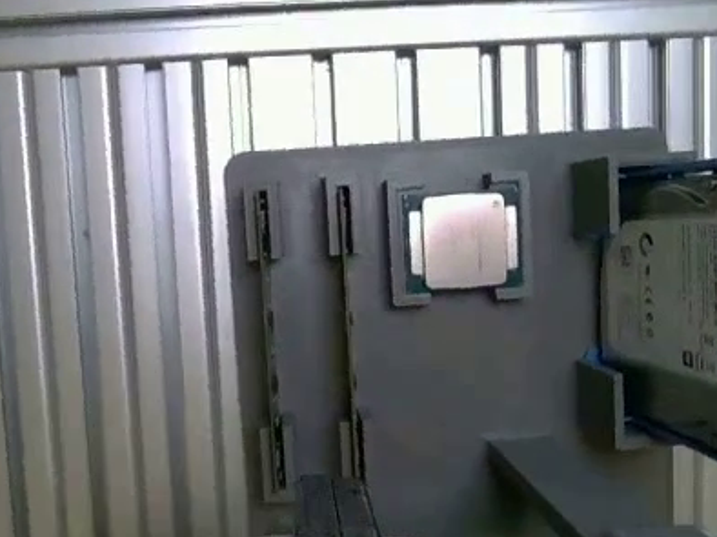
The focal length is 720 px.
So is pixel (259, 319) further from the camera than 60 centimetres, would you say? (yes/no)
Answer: No
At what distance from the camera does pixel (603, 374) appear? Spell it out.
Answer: Thirty-three centimetres
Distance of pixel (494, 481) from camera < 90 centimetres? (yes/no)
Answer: Yes
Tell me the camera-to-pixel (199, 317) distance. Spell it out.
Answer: Thirty-four centimetres
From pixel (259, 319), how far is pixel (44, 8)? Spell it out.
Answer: Eighteen centimetres
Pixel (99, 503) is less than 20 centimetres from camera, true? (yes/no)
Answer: No
